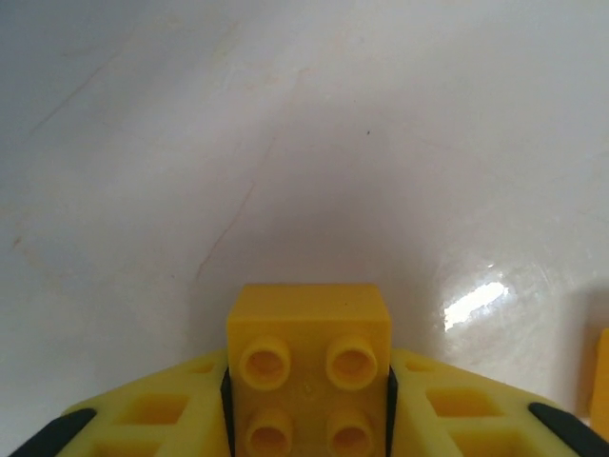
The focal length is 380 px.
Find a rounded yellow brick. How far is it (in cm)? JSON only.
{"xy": [352, 367], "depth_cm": 7.3}
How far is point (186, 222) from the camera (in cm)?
8.7
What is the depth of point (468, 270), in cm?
8.8
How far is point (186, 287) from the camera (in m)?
0.09
